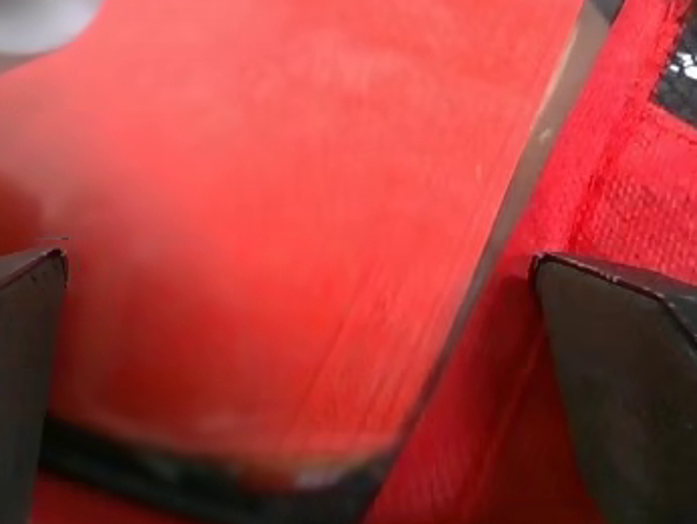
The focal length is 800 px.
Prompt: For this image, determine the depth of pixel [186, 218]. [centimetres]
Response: 11

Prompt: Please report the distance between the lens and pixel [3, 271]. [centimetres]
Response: 8

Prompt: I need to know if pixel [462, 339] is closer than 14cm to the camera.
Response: Yes

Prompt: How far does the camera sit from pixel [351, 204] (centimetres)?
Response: 11

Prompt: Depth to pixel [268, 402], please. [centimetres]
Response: 10

